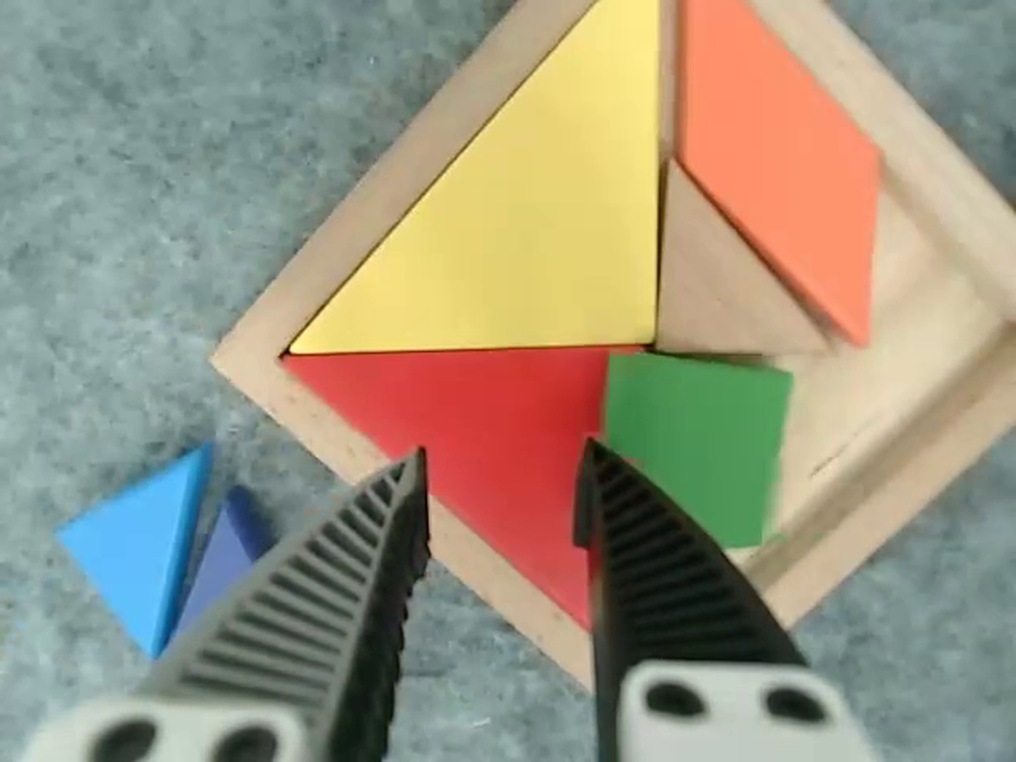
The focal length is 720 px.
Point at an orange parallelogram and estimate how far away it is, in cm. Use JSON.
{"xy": [777, 151], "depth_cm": 12.7}
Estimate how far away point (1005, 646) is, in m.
0.157
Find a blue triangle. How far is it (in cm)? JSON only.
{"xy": [138, 538], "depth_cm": 14.2}
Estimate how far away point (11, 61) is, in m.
0.134
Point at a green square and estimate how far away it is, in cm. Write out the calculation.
Position in the image: (700, 446)
Endpoints: (602, 437), (780, 462)
Size in the image = √((780 - 602)² + (462 - 437)²) = 180 px
Physical size ≈ 3.4 cm
Distance = focal length × physical size / size in the image = 720 × 3.4 / 180 = 13.6 cm
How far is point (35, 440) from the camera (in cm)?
14.9
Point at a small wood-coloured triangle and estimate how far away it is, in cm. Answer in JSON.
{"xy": [716, 286], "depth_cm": 13.2}
